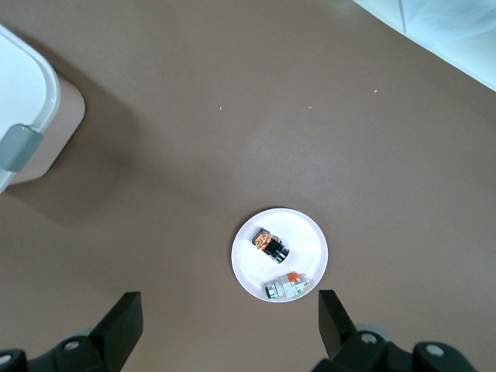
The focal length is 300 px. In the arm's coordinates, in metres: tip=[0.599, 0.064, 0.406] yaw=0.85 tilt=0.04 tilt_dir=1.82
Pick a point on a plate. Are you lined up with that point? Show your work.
Plate: at (256, 270)
Going straight down, the gripper lands at: (237, 201)
Error right in the picture ≈ 0.035 m
Error up in the picture ≈ -0.137 m
Picture right, in the arm's axes = (cos(yaw), sin(yaw)) = (cos(0.85), sin(0.85)) = (0.660, 0.751)
Picture up, in the arm's axes = (-sin(yaw), cos(yaw)) = (-0.751, 0.660)
Move = error right * picture right + error up * picture up = 0.035 * (0.660, 0.751) + (-0.137) * (-0.751, 0.660) = (0.126, -0.064) m
Goal = tip + move = (0.599, 0.064) + (0.126, -0.064) = (0.725, 0.000) m
Distance to move = sqrt(0.126^2 + (-0.064)^2) = 0.141 m
Lined up (within 0.02 m)? 0.141 >= 0.02, so no
